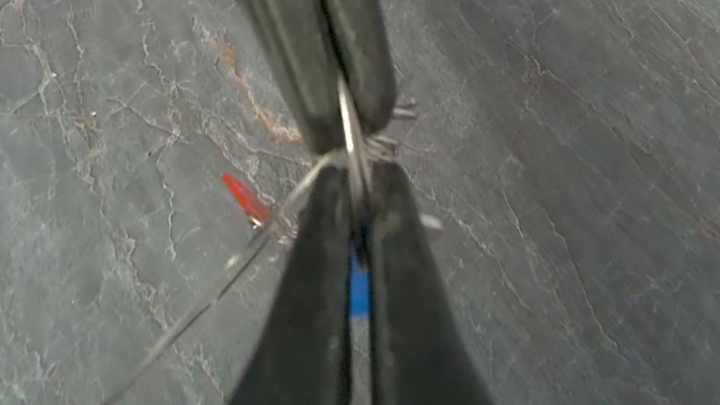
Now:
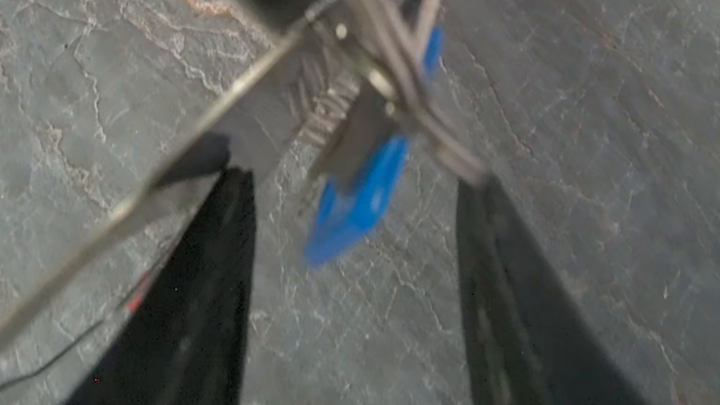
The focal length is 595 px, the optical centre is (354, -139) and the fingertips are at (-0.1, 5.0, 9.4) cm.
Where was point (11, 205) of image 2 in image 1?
[79, 313]
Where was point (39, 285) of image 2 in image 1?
out of view
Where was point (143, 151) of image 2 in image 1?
[209, 275]
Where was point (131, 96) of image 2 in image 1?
[203, 215]
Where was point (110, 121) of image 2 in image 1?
[181, 238]
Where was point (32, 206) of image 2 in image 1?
[98, 317]
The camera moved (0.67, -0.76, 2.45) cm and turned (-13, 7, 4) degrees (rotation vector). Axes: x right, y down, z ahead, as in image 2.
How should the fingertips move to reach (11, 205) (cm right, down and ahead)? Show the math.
In image 1: (79, 313)
Lens distortion: small, but non-square pixels can throw off triangulation
Depth by eye ≈ 27.7 cm
Right of the camera ≈ -16.0 cm
Down from the camera ≈ 15.0 cm
From the fingertips = (right, down, depth) - fingertips = (-16.0, 15.0, 27.7) - (-0.1, 5.0, 9.4) = (-15.9, 10.0, 18.3) cm
If I closed now, would that point be between the fingertips? no
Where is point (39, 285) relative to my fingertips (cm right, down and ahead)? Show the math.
In image 1: out of view, so can't triangulate
Depth by eye ≈ 25.9 cm
Right of the camera ≈ -13.8 cm
Down from the camera ≈ 17.3 cm
From the fingertips = (right, down, depth) - fingertips = (-13.8, 17.3, 25.9) - (-0.1, 5.0, 9.4) = (-13.7, 12.3, 16.5) cm
If I closed now, would that point be between the fingertips? no
